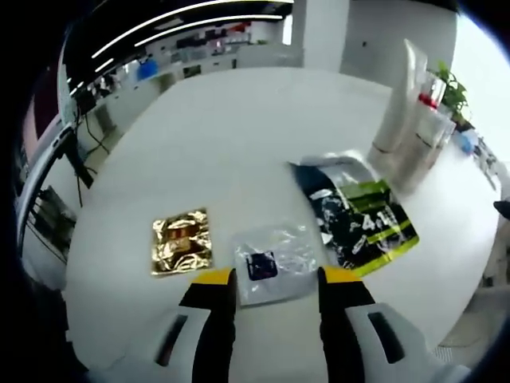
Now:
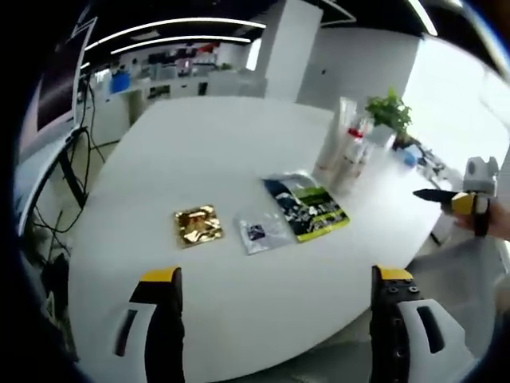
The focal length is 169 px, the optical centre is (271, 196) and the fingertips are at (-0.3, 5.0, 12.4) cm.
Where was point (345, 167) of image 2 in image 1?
[419, 152]
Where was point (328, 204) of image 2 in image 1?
[391, 211]
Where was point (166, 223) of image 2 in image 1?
[147, 235]
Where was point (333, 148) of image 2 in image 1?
[398, 121]
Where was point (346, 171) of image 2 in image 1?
[419, 159]
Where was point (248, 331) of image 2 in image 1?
out of view
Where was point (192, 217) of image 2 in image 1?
[174, 229]
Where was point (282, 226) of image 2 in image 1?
[312, 253]
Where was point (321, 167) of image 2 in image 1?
[381, 148]
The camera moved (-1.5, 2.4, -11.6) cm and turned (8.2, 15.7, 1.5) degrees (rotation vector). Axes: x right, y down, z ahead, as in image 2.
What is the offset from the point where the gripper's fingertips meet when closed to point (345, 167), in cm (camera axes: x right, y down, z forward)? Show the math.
Same point in image 1: (419, 152)
Lens distortion: too large to triangulate
Depth ≈ 29.9 cm
Right of the camera ≈ 14.1 cm
Down from the camera ≈ -5.6 cm
From the fingertips = (right, down, depth) - fingertips = (14.1, -5.6, 29.9) - (-0.3, 5.0, 12.4) = (14.4, -10.6, 17.5) cm
Would the fingertips close on that exact spot? no
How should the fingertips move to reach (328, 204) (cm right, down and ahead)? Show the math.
Same point in image 1: (391, 211)
Lens distortion: large, but it has little effect on this depth
Corrected for the turn = (391, 211) rotated by (-8.2, -15.7, -1.5) degrees = (334, 230)
Parallax in y = 230 - 204 = 26 px
Pixels from centre = 230 - 196 = 34 px
Depth = (focal length × move down - pixels from centre × move ahead) / parallax = (169 × 2.4 - 34 × (-11.6)) / 26 = (405.6 - (-394.4)) / 26 = 800 / 26 = 30.8 cm
Right of the camera ≈ 10.8 cm
Down from the camera ≈ 1.6 cm
From the fingertips = (right, down, depth) - fingertips = (10.8, 1.6, 30.8) - (-0.3, 5.0, 12.4) = (11.1, -3.4, 18.4) cm
Would the fingertips close on that exact spot? no
